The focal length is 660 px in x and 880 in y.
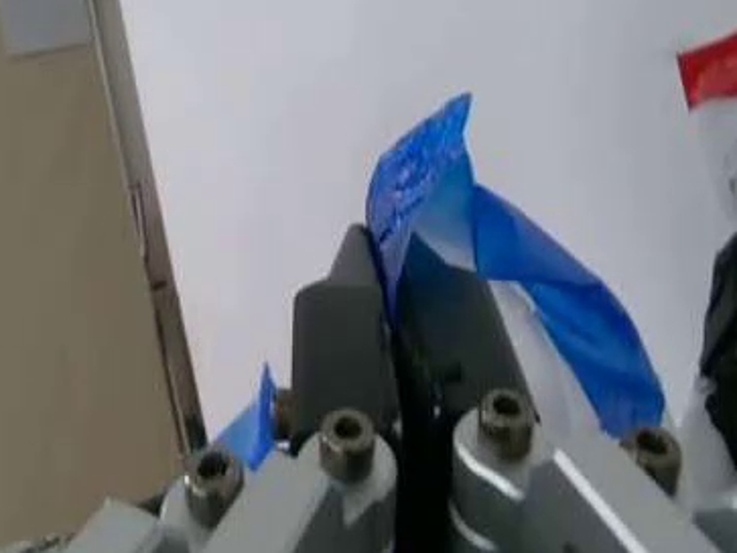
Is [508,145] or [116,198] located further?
[116,198]

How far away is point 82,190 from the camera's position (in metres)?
2.162

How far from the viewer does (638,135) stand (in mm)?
437

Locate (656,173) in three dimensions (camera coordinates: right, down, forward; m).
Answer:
(0.181, -0.049, 0.434)

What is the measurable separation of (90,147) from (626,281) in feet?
6.846

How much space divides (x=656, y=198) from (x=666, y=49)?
0.069 m

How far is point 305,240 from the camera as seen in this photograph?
71.4cm

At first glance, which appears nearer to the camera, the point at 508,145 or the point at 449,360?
the point at 449,360

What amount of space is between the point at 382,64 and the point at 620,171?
219 millimetres

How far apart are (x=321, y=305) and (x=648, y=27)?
14.62 inches

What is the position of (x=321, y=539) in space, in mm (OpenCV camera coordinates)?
(-6, 23, 78)

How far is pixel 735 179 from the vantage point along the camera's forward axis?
399 mm

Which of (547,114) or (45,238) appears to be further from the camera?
(45,238)

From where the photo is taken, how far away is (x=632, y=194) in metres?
0.448

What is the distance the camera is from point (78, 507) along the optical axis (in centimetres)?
211.6

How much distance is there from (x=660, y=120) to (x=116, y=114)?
2.136 m

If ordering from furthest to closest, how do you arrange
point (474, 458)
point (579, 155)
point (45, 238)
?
point (45, 238), point (579, 155), point (474, 458)

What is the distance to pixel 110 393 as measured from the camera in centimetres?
219.5

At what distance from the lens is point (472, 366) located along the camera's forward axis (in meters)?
0.105

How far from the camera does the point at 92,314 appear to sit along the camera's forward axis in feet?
7.124

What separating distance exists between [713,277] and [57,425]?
6.990 ft

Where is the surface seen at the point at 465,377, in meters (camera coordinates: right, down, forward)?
(0.015, 0.012, 0.103)

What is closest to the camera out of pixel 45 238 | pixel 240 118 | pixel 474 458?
pixel 474 458
